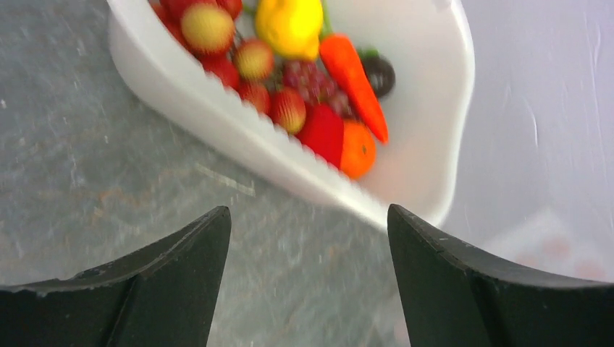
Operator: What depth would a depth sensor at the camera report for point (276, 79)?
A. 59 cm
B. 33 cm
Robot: B
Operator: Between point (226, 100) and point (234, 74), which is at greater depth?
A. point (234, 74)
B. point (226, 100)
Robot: A
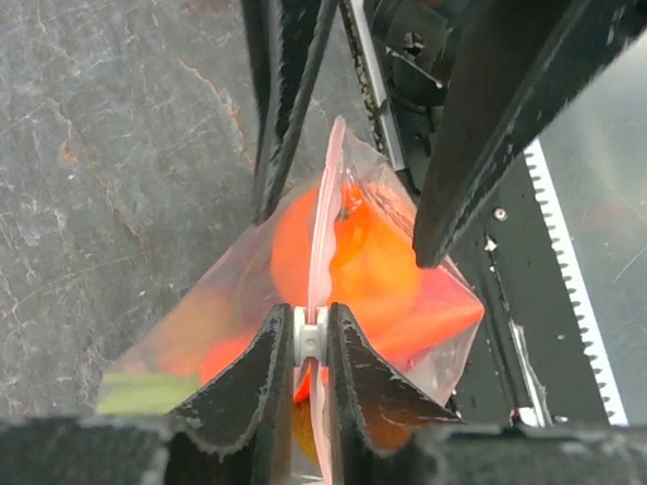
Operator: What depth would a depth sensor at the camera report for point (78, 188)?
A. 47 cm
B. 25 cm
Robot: A
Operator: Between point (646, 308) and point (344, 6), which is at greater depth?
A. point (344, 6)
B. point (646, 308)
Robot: A
